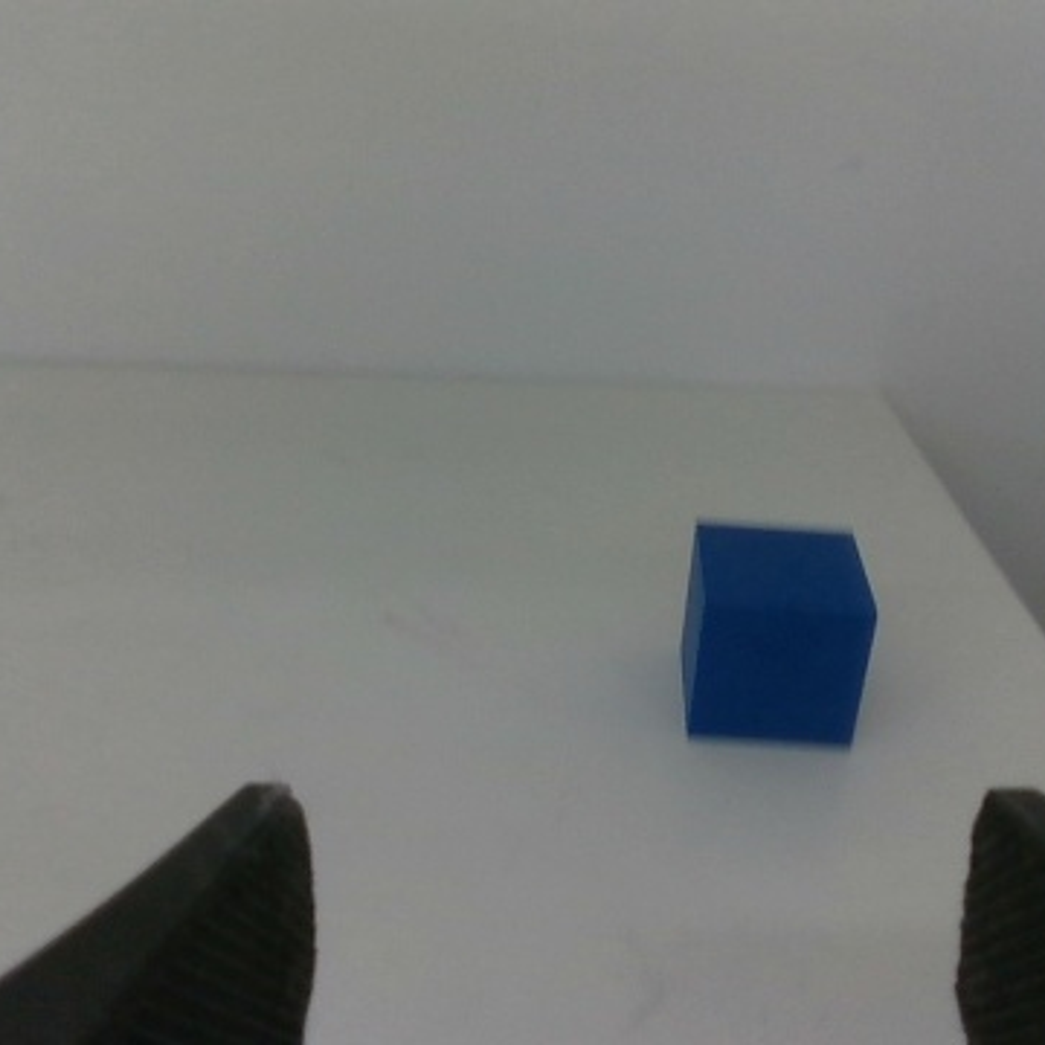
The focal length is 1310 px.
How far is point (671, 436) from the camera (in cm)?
59.7
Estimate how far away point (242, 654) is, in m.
0.421
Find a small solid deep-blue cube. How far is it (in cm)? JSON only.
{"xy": [782, 599], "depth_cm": 37.2}
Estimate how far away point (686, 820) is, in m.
0.362
